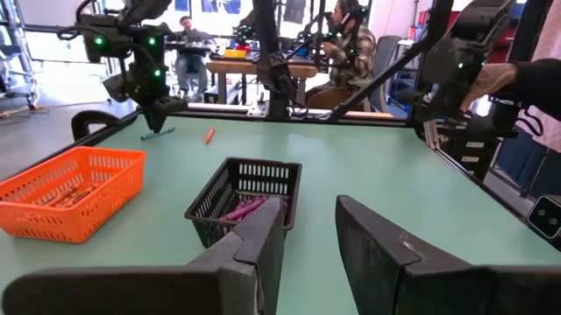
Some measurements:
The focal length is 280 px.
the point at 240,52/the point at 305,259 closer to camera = point at 305,259
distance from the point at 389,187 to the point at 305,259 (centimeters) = 23
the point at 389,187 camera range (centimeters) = 48
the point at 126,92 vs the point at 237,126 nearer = point at 126,92
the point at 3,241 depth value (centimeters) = 32
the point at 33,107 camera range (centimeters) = 293
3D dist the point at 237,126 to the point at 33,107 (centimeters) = 335
